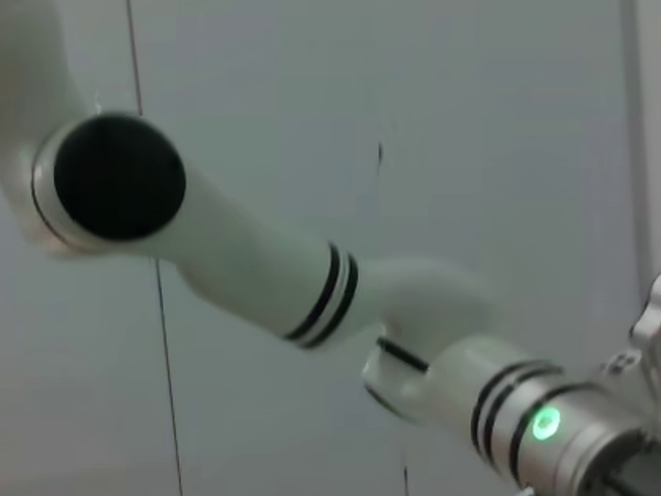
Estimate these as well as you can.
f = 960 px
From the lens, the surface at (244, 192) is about 5.0 feet away.
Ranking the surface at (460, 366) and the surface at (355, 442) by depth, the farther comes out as the surface at (355, 442).
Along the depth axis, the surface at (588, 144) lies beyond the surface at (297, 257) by 3.2 feet.
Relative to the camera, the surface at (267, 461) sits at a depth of 5.0 feet.
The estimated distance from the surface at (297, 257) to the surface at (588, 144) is 3.5 feet.
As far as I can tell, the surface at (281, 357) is 4.9 feet from the camera.
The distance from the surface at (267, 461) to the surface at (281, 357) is 0.6 feet.
